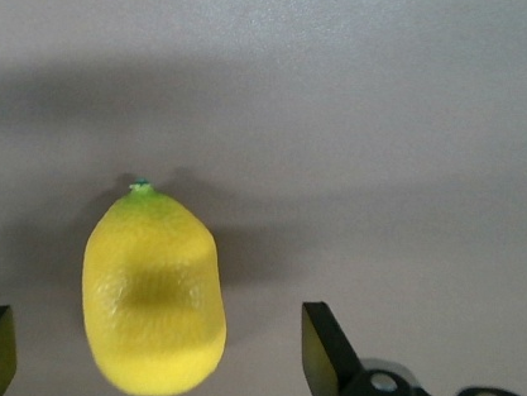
How far do I need to slide sideways to line up with the lemon at (154,291)?
Answer:
left 0.1 in
For this image, determine the depth of the lemon at (154,291).
Answer:
7.3 in
